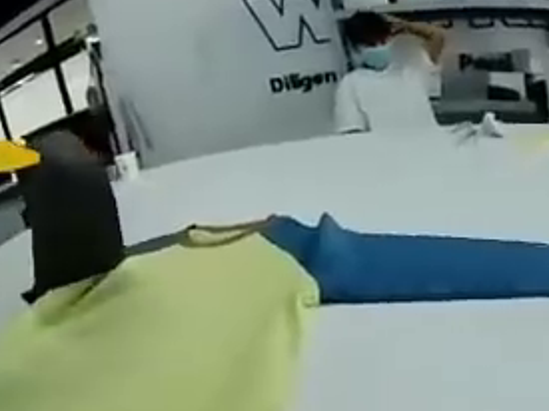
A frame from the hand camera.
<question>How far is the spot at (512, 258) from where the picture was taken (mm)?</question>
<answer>Close to 353 mm.</answer>
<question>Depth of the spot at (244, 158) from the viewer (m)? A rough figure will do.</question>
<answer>The depth is 1.15 m.</answer>
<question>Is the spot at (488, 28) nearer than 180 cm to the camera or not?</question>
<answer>No</answer>
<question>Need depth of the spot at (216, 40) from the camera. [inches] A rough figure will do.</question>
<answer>It's roughly 114 in from the lens.</answer>
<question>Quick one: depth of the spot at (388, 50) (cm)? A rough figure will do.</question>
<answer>172 cm or so.</answer>
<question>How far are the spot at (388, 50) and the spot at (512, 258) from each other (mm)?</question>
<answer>Estimated: 1569 mm.</answer>
